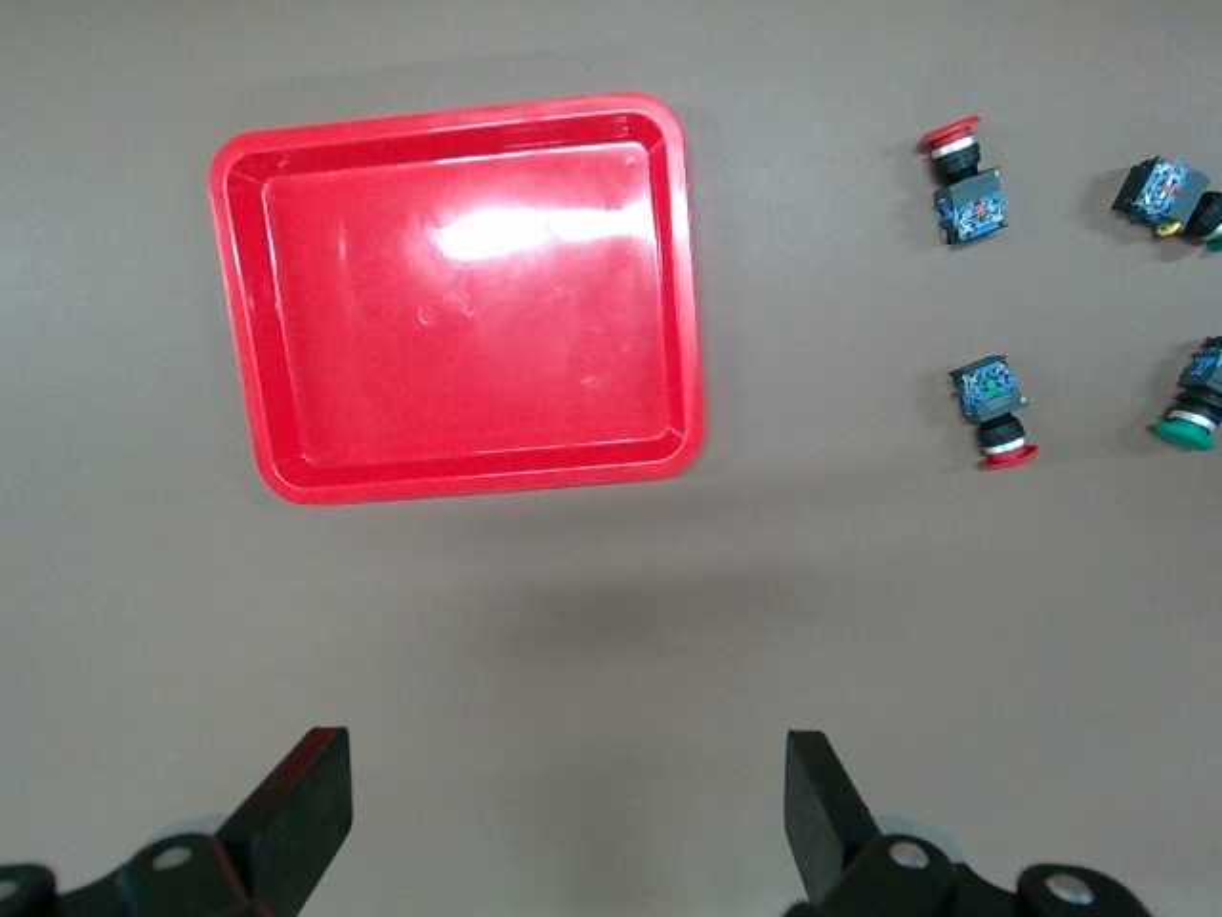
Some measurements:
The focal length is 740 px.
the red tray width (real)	0.332 metres
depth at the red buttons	0.502 metres
